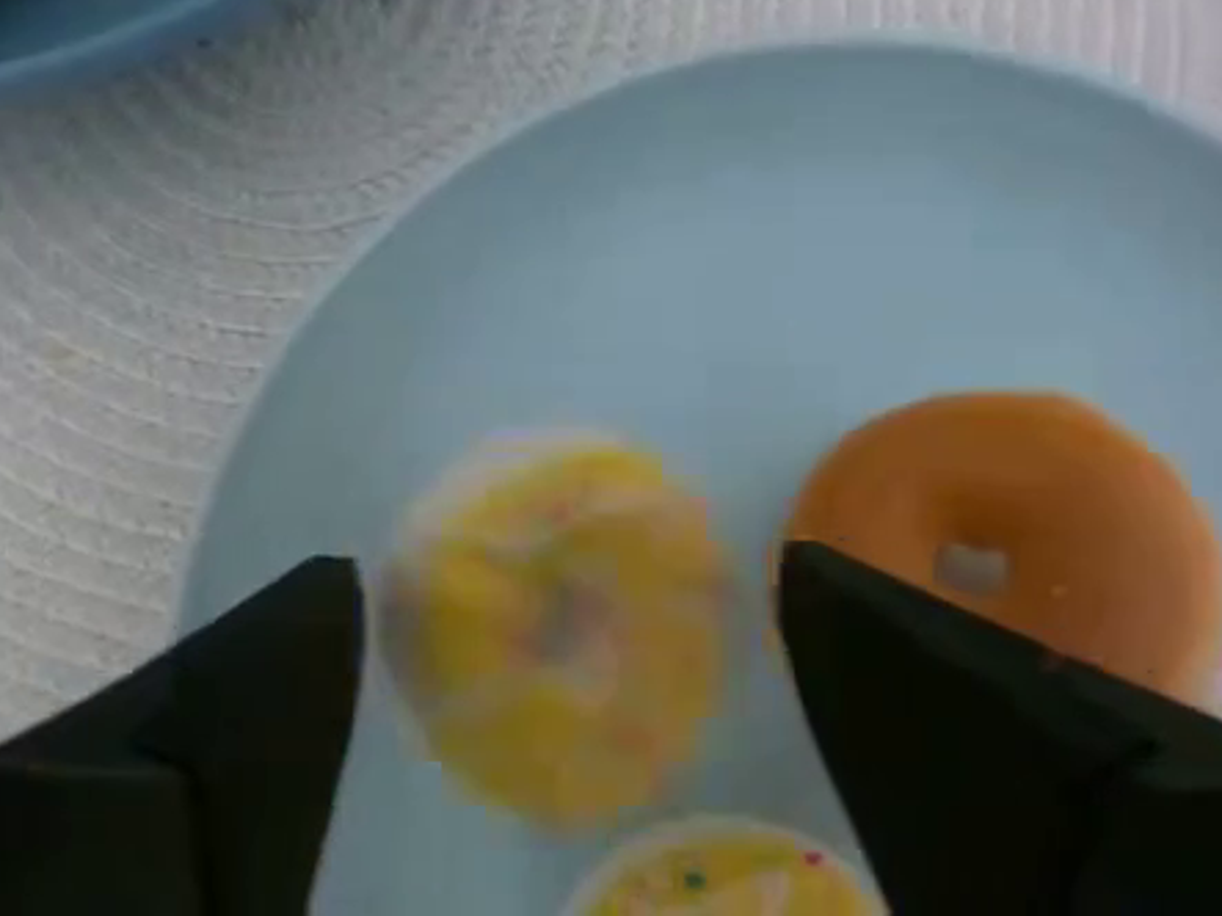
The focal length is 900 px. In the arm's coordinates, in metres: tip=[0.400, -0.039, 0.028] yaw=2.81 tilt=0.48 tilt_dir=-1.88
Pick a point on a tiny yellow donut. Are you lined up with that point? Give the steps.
Tiny yellow donut: pixel (553, 624)
Spot straight below the gripper: (569, 575)
Error right in the picture ~ -0.002 m
Error up in the picture ~ -0.007 m
Picture right, in the arm's axes = (cos(yaw), sin(yaw)) = (cos(2.81), sin(2.81)) = (-0.946, 0.326)
Picture up, in the arm's axes = (-sin(yaw), cos(yaw)) = (-0.326, -0.946)
Move = error right * picture right + error up * picture up = -0.002 * (-0.946, 0.326) + (-0.007) * (-0.326, -0.946) = (0.004, 0.006) m
Target = tip + move = (0.400, -0.039) + (0.004, 0.006) = (0.404, -0.033) m
Length of the move = sqrt(0.004**2 + 0.006**2) = 0.007 m
Lined up (within 0.02 m)? 0.007 < 0.02, so yes
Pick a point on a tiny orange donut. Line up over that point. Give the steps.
Tiny orange donut: pixel (1010, 544)
Spot straight below the gripper: (569, 575)
Error right in the picture ~ 0.056 m
Error up in the picture ~ 0.004 m
Picture right, in the arm's axes = (cos(yaw), sin(yaw)) = (cos(2.81), sin(2.81)) = (-0.946, 0.326)
Picture up, in the arm's axes = (-sin(yaw), cos(yaw)) = (-0.326, -0.946)
Move = error right * picture right + error up * picture up = 0.056 * (-0.946, 0.326) + 0.004 * (-0.326, -0.946) = (-0.054, 0.014) m
Target = tip + move = (0.400, -0.039) + (-0.054, 0.014) = (0.346, -0.025) m
Length of the move = sqrt((-0.054)**2 + 0.014**2) = 0.056 m
Already lined up (within 0.02 m)? 0.056 >= 0.02, so no
